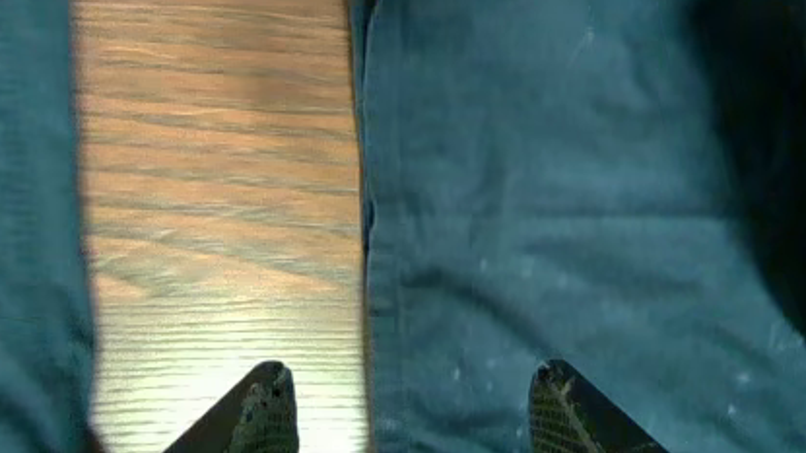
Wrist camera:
Q1. How far must I translate sideways so my jaws align with the cloth at (692, 51), in millimetres? Reply in plain English.
A1. The horizontal offset in the image from the tool tip to the cloth at (692, 51) is 122 millimetres right.

Q2. Could you estimate how far the cloth at (692, 51) is from the camera, in millimetres? Reply in plain English.
A2. The photo places the cloth at (692, 51) at a depth of 276 millimetres.

